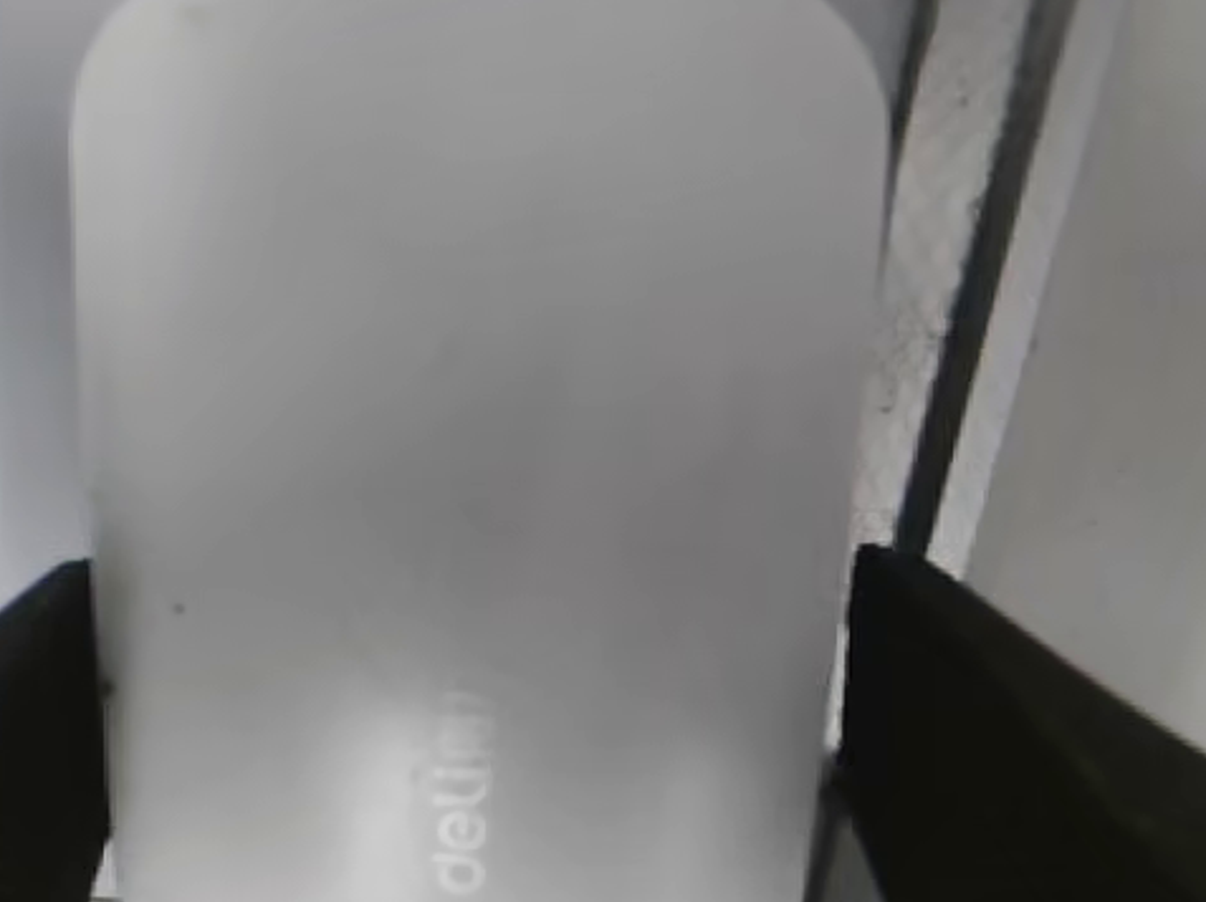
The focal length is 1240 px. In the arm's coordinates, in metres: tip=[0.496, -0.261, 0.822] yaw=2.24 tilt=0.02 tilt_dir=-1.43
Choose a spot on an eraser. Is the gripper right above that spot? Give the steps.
Eraser: pixel (476, 322)
Spot straight below the gripper: (481, 636)
Error right in the image ~ -0.001 m
Error up in the image ~ 0.036 m
Image right, in the arm's axes = (cos(yaw), sin(yaw)) = (cos(2.24), sin(2.24)) = (-0.620, 0.784)
Image up, in the arm's axes = (-sin(yaw), cos(yaw)) = (-0.784, -0.620)
Move = error right * image right + error up * image up = -0.001 * (-0.620, 0.784) + 0.036 * (-0.784, -0.620) = (-0.028, -0.023) m
New position = tip + move = (0.496, -0.261) + (-0.028, -0.023) = (0.468, -0.284) m
Distance to move = sqrt((-0.028)**2 + (-0.023)**2) = 0.036 m
Lined up (within 0.02 m)? 0.036 >= 0.02, so no
